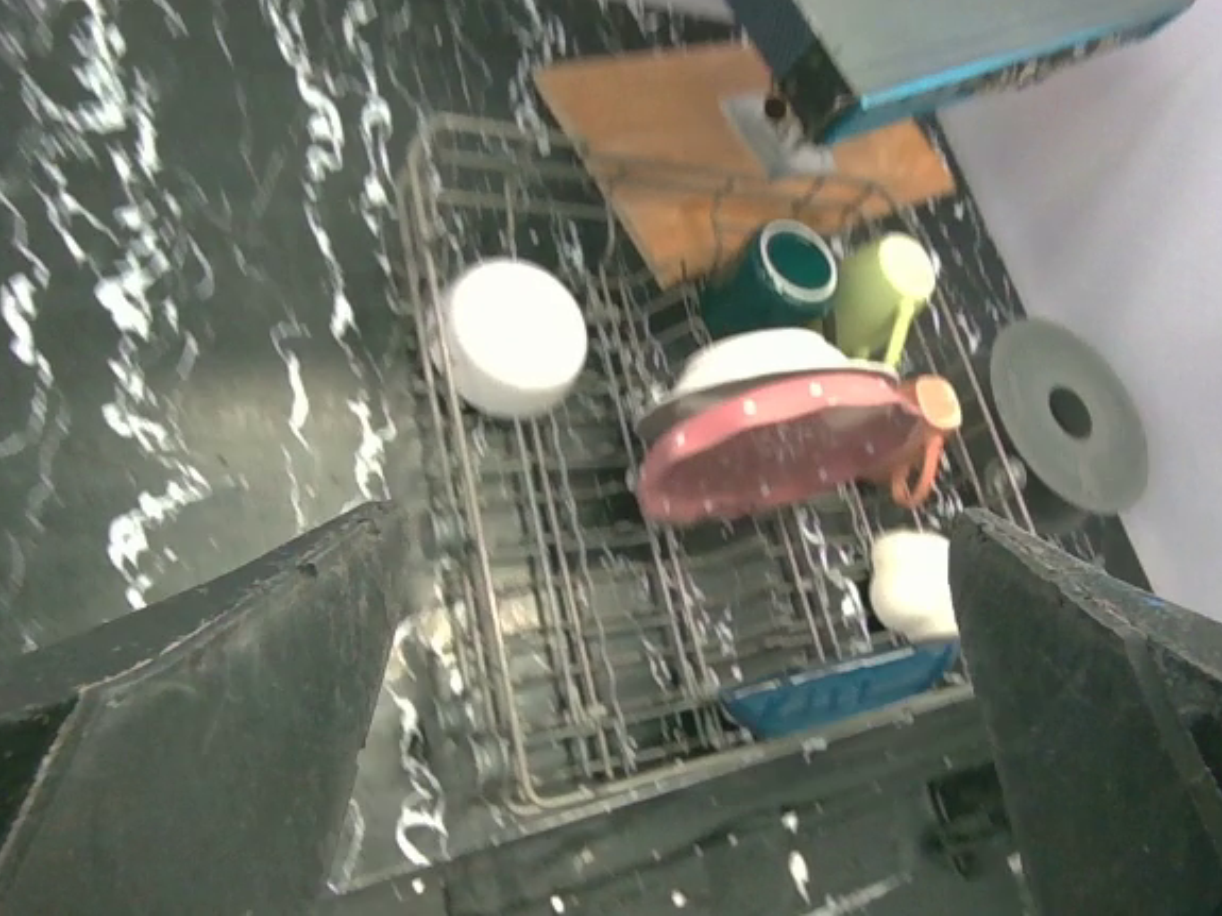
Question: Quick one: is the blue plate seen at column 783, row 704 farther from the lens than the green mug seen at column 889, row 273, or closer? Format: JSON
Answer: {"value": "closer"}

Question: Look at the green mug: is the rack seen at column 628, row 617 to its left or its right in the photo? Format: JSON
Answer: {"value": "left"}

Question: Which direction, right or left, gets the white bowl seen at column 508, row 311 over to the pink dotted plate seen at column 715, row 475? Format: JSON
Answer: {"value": "right"}

